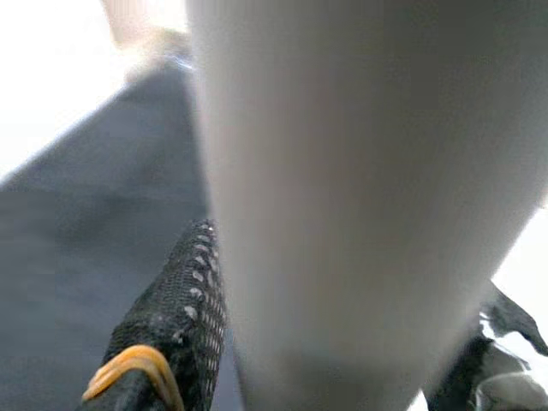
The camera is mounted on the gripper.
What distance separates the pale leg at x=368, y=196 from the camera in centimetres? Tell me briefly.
Roughly 4.8 cm.
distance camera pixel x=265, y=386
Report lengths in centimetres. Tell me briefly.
Looks like 6.6 cm.
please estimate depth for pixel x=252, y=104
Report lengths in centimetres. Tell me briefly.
Roughly 4.8 cm from the viewpoint.
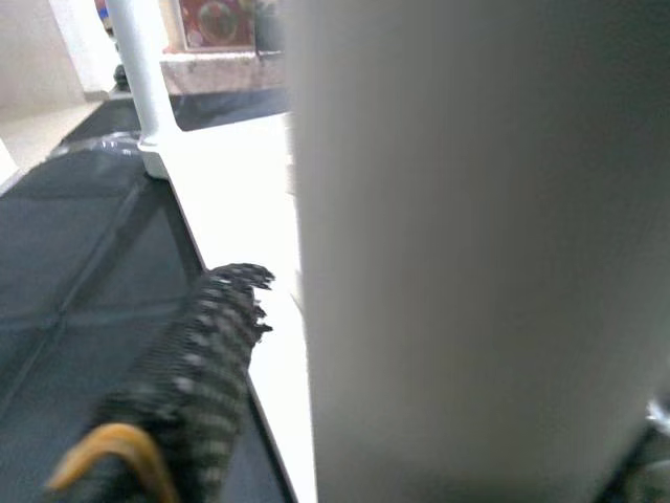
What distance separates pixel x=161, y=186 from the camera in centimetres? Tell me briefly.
Roughly 44.1 cm.
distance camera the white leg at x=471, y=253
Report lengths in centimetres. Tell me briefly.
Looks like 4.8 cm.
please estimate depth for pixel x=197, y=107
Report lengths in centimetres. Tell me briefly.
Roughly 64.6 cm from the viewpoint.
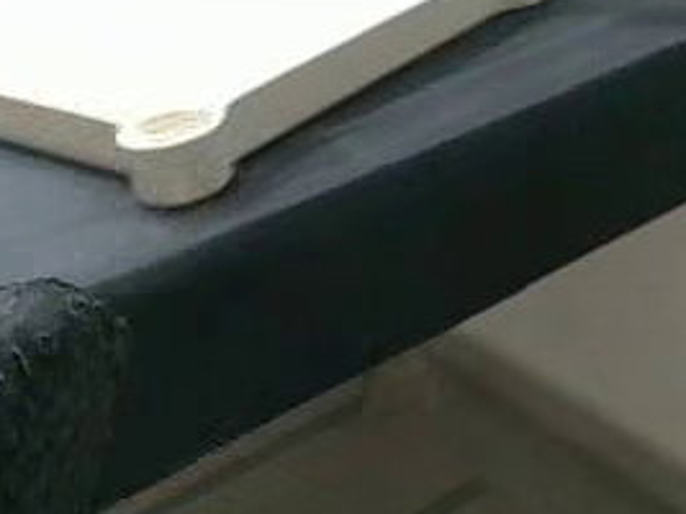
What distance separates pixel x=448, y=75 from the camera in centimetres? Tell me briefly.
Roughly 57.8 cm.
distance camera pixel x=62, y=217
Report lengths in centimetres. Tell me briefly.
Looks like 51.5 cm.
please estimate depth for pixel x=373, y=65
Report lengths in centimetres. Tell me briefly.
Roughly 59.4 cm from the viewpoint.
